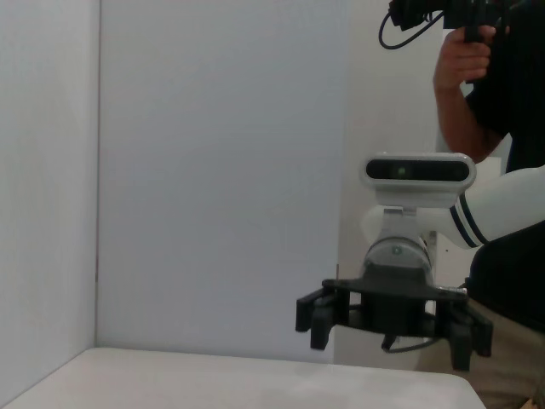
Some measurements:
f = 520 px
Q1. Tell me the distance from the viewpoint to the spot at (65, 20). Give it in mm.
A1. Estimated at 738 mm.

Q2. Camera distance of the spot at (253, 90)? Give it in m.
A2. It's about 0.790 m away.

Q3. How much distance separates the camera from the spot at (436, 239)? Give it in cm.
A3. Depth: 158.8 cm.

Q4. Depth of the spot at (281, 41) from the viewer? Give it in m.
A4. The camera is 0.779 m from the spot at (281, 41).

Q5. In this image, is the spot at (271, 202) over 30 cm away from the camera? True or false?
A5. True.

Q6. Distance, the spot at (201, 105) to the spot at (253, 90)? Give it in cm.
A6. Straight line: 8.5 cm.

